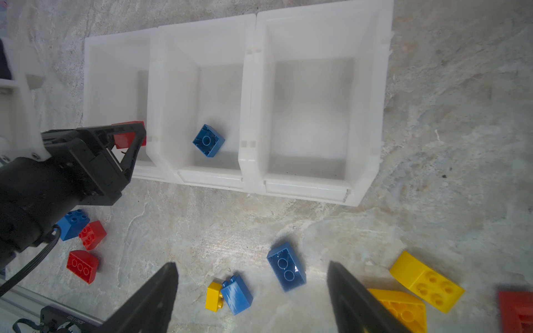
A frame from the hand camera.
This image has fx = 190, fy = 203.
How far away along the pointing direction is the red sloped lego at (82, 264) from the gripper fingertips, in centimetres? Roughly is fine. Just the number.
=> 18
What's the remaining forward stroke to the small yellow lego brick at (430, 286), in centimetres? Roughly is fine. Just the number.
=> 6
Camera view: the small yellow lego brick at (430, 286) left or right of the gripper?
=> right
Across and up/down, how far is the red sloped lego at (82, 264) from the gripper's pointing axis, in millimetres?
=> left: 316, down: 221
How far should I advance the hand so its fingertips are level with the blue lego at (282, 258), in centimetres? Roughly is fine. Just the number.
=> 11
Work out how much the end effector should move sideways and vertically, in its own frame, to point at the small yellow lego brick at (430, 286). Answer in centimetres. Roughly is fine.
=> right: 19, down: 11
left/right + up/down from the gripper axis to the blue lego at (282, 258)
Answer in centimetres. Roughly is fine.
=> right: 4, down: 12
